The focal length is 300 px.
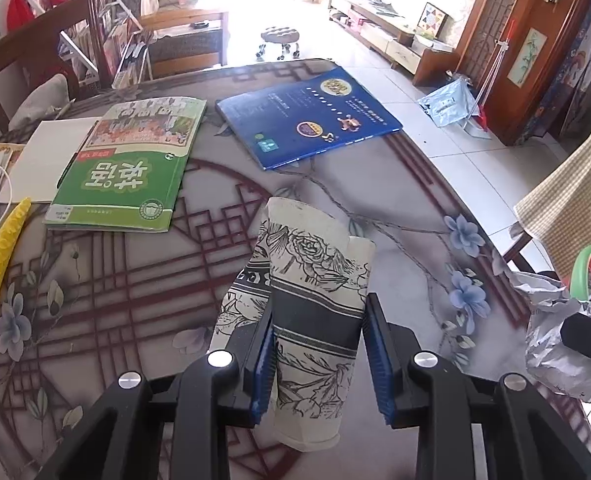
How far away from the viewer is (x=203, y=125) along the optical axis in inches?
16.47

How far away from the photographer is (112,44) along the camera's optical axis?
91.3 cm

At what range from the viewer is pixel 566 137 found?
2.09 m

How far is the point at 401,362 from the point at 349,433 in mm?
191

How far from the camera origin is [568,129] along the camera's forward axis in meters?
2.01

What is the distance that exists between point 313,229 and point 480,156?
6.913ft

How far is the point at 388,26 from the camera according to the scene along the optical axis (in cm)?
217.5

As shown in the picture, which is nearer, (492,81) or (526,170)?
(492,81)

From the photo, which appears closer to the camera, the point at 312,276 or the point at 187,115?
the point at 312,276

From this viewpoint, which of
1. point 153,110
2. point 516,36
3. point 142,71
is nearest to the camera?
point 153,110

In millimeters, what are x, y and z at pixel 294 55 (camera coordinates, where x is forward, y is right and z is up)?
(2177, -41, 1522)

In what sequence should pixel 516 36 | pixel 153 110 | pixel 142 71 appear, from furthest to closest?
pixel 516 36 > pixel 142 71 > pixel 153 110

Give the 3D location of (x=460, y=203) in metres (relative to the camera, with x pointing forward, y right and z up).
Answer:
(0.380, 0.230, 0.051)

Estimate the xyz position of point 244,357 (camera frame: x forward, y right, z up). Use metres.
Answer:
(0.083, -0.015, -0.034)

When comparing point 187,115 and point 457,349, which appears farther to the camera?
point 187,115

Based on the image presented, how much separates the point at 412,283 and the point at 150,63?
1943mm

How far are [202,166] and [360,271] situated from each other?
314mm

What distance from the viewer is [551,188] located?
52.0 cm

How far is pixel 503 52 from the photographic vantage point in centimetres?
131.0

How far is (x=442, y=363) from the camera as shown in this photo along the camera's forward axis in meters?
0.07

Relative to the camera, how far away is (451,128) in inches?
73.32

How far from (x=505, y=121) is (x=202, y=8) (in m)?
2.30

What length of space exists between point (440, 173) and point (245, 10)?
3.83 metres
